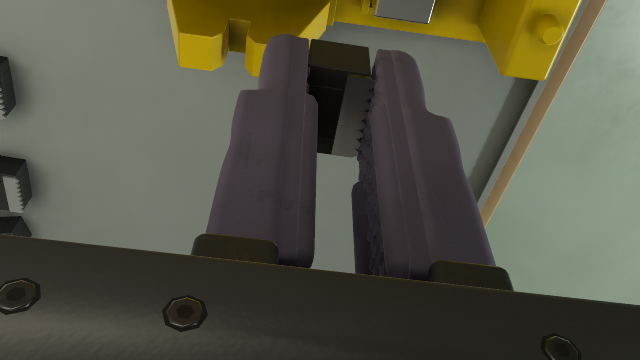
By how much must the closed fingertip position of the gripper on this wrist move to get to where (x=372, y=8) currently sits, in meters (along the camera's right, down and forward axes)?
(0.017, -0.044, 0.072)

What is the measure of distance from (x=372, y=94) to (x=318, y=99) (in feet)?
0.044

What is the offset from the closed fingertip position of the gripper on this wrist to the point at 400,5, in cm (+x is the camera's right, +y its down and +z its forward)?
(2.6, -4.1, 5.9)

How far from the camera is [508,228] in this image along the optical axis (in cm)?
151.0

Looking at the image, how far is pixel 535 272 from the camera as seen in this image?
1.620 m

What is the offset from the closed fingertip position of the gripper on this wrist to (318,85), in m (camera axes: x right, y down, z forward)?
(-0.004, 0.001, -0.014)

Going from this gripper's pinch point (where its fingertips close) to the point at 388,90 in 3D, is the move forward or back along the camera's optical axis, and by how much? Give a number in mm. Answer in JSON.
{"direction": "back", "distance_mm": 24}

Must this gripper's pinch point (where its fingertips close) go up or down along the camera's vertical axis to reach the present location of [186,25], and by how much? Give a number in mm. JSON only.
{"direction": "up", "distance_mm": 24}

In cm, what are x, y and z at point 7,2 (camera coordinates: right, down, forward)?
(-13.3, -7.6, 24.0)

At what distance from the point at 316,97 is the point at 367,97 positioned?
0.041ft

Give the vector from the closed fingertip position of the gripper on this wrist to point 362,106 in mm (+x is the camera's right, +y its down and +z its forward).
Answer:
(7, 6, -12)

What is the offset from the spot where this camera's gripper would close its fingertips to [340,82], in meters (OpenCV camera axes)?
(0.001, 0.001, -0.015)

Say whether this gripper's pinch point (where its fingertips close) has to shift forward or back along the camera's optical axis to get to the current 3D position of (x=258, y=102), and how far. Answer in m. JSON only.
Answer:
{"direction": "back", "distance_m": 0.038}

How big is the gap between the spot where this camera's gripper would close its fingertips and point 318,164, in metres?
0.142

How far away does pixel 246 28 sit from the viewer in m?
0.187

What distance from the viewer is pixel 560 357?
2.53 inches

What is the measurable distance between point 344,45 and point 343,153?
0.028m

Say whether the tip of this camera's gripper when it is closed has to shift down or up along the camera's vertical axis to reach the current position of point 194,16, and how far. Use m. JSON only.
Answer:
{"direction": "up", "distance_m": 0.029}

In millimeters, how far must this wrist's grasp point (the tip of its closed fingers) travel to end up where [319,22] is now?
61

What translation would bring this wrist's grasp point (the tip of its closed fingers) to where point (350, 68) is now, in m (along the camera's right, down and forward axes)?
(0.003, -0.002, -0.016)
